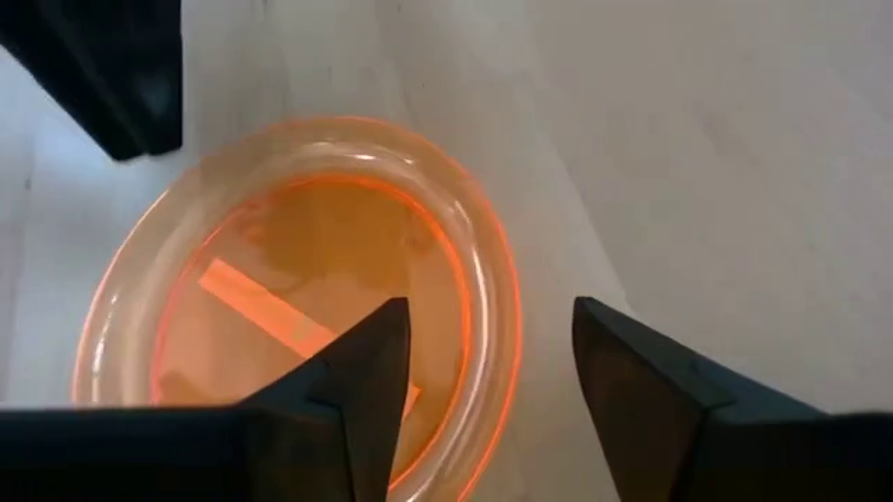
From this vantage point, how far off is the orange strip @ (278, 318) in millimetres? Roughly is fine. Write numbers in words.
one hundred fifty-nine millimetres

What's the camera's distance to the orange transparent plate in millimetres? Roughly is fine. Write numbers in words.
one hundred seventy-one millimetres

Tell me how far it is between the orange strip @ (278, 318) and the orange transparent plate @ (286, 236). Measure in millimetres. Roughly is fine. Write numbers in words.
thirty-two millimetres

